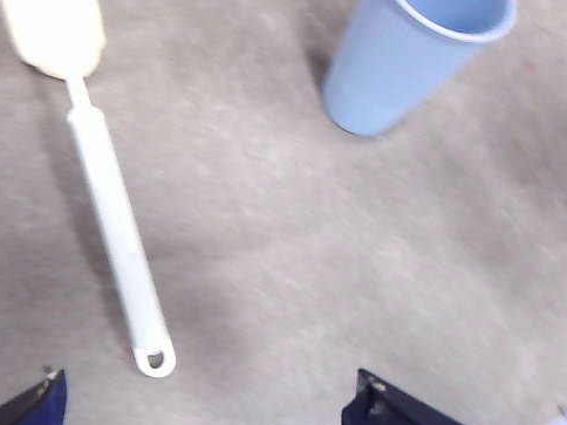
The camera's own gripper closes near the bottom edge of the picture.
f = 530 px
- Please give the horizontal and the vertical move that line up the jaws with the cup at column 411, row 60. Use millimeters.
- Right 114 millimeters; up 83 millimeters.
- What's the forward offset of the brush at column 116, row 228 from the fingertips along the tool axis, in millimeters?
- Around 186 millimeters.
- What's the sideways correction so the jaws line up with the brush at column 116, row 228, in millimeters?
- Left 54 millimeters.
